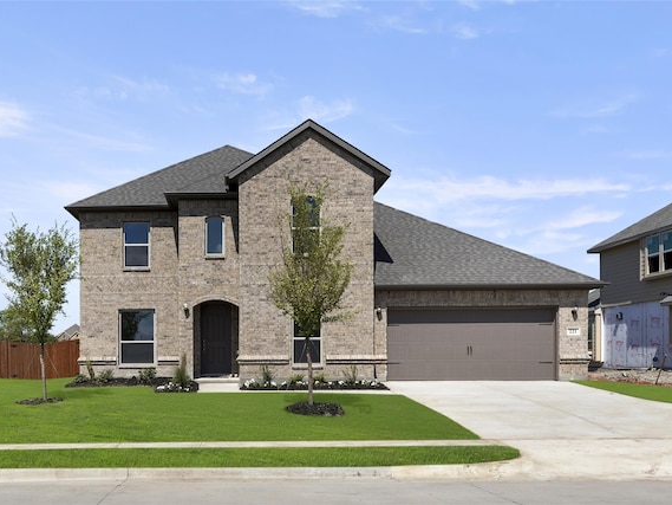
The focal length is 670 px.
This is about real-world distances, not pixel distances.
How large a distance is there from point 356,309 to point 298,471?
42.5 ft

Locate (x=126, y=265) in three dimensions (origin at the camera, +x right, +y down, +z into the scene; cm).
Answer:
(-825, 51, 2635)

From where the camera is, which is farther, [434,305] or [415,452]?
[434,305]

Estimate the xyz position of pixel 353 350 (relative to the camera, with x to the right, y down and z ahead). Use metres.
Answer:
(0.63, 3.50, 23.85)

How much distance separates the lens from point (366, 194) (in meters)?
23.9

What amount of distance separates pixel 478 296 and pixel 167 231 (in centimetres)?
1236

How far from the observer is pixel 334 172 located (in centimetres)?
2386

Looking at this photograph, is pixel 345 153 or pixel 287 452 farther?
pixel 345 153

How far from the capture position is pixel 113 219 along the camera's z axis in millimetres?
26446

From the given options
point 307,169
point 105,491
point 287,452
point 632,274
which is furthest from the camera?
point 632,274

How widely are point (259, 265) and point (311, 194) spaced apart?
10.2 feet

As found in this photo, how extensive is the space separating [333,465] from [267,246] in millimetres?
13202

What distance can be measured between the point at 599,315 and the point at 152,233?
2655 centimetres

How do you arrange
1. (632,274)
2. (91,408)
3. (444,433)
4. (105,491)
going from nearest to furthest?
(105,491)
(444,433)
(91,408)
(632,274)

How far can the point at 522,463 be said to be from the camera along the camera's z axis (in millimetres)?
11858

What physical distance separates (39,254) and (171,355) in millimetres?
7654

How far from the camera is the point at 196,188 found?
24.9 m

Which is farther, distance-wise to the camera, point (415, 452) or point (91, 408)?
point (91, 408)

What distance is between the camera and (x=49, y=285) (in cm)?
1976

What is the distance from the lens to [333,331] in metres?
23.9

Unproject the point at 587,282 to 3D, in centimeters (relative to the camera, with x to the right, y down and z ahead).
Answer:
(945, 111, 2515)

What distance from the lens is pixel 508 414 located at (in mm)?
17379

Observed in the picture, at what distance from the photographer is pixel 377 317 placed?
2490 cm
